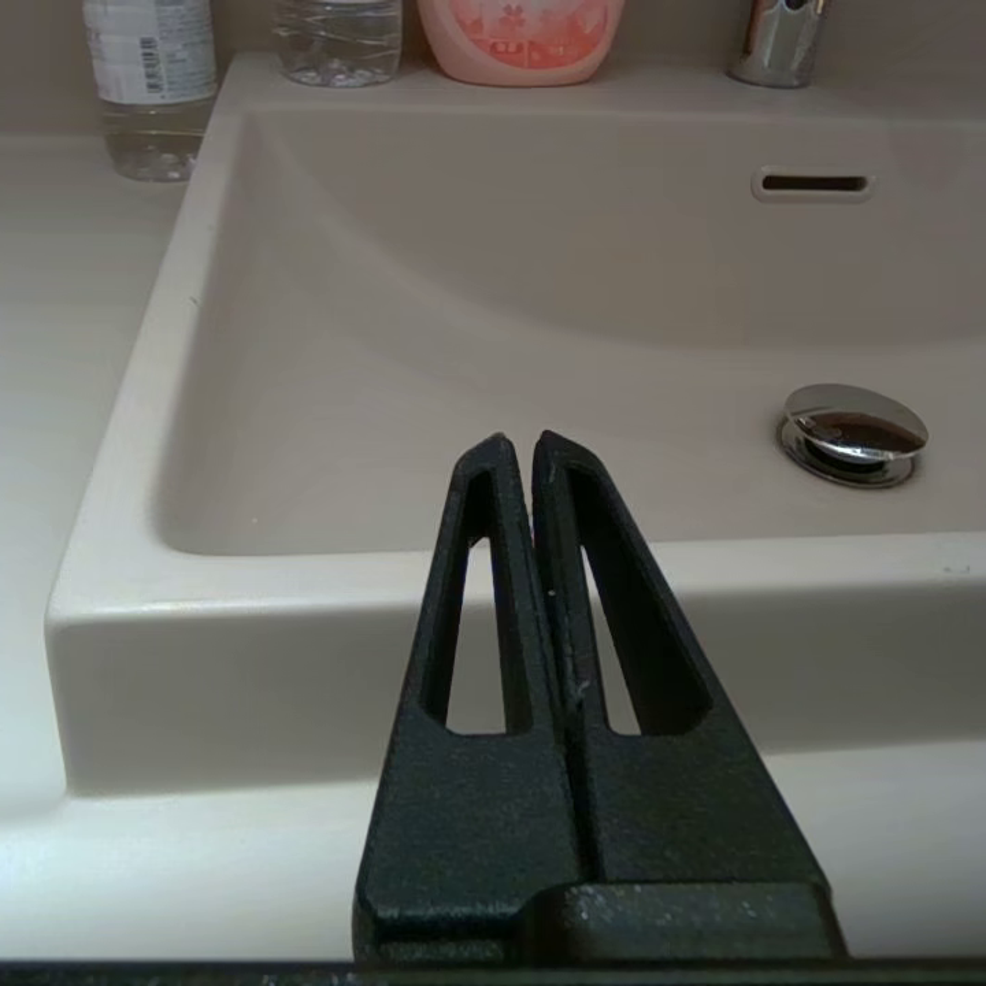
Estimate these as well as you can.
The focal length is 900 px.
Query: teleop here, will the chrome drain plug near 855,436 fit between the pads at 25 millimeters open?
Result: No.
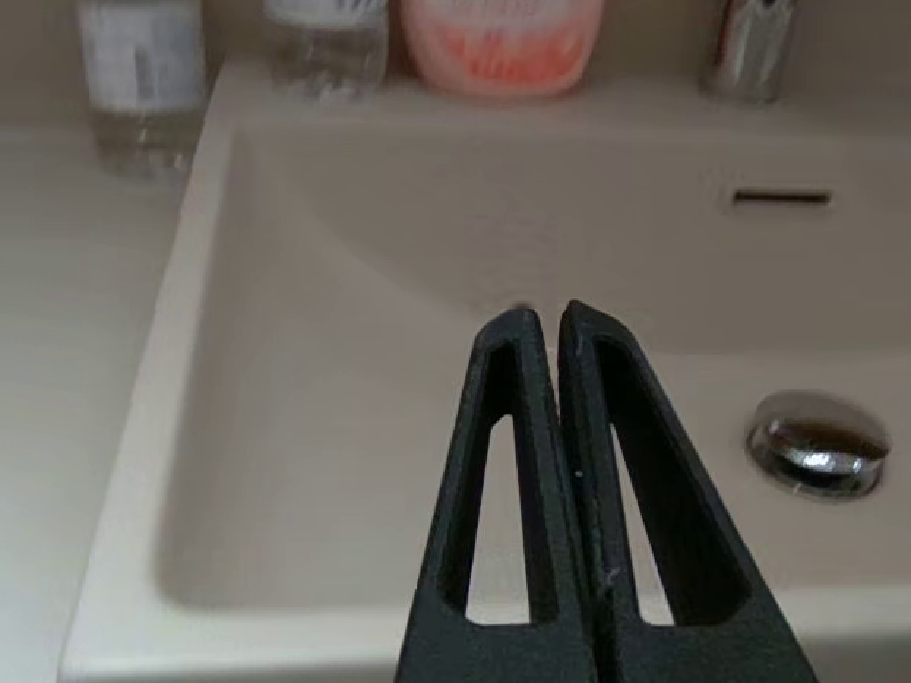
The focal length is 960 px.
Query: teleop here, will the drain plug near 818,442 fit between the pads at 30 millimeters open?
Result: No.
